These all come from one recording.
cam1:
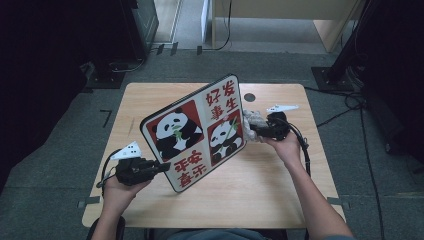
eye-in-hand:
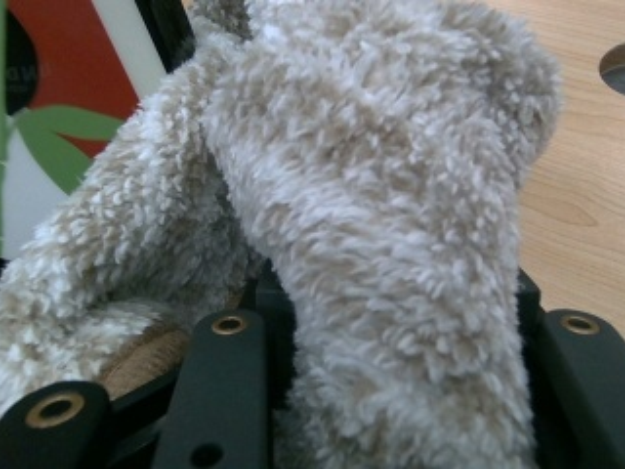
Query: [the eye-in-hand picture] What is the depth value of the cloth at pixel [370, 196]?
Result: 2.7in
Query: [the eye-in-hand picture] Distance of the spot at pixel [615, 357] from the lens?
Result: 2.4in
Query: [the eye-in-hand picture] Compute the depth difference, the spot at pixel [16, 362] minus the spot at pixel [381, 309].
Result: 0.9in
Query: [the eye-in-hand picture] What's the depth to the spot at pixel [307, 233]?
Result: 2.8in
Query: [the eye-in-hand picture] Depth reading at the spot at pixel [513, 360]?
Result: 2.5in
